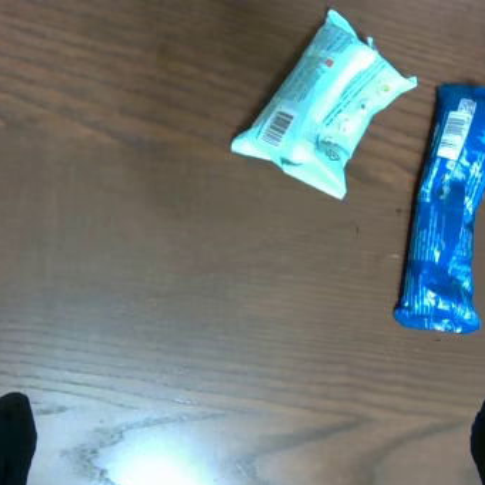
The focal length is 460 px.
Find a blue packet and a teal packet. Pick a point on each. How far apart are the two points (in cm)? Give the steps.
Blue packet: pixel (477, 108), depth ≈ 34.2 cm
Teal packet: pixel (343, 84), depth ≈ 31.6 cm
Difference across the image ≈ 10.5 cm
Depth difference = 34.2 - 31.6 = 2.6 cm
Distance = √(difference across the image² + depth difference²) = √(10.5² + 2.6²) = 10.8 cm
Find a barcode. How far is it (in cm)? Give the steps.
Position in the image: (283, 118)
Edges: (270, 142), (285, 112)
Size in pixels = √((285 - 270)² + (142 - 112)²) = 34 px
True size ≈ 2.3 cm
Depth = focal length × true size / size in pixels = 460 × 2.3 / 34 = 31.1 cm
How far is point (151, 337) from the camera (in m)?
0.321
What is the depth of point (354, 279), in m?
0.353
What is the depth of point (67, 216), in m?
0.310
